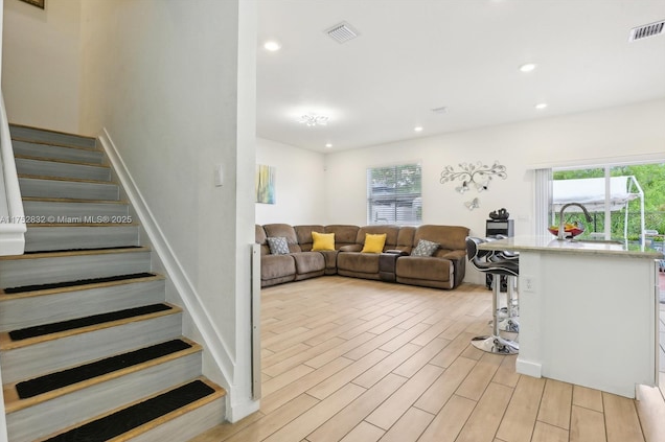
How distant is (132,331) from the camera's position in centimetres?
182

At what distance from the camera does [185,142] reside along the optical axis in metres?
2.10

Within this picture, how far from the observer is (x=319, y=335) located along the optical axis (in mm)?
2953

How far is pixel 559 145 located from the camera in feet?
16.1

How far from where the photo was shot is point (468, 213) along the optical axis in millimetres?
5727

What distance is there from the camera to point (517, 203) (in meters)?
5.25

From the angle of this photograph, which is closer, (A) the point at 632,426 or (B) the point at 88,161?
(A) the point at 632,426

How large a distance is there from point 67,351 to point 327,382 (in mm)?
1414

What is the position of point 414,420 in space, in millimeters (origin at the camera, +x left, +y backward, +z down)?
(-426, -1713, 1038)

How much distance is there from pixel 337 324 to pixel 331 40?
2649 millimetres

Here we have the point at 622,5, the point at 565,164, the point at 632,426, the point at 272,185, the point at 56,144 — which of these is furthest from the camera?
the point at 272,185

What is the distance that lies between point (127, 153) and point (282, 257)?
2.94 m

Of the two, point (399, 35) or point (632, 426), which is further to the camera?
point (399, 35)

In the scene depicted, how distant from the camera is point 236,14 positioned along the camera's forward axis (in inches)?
68.2

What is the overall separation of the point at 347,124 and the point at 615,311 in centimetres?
433

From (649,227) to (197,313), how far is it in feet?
19.0

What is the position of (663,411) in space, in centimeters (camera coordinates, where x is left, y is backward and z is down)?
(-181, -181, 104)

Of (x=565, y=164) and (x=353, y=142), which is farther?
(x=353, y=142)

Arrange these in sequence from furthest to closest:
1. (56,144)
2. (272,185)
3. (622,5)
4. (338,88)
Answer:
(272,185), (338,88), (56,144), (622,5)

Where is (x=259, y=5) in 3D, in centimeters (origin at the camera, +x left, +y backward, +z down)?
(54, -244, -160)

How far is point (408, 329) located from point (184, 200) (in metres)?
2.29

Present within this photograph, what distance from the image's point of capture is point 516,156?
17.3 ft

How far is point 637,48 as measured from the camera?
118 inches
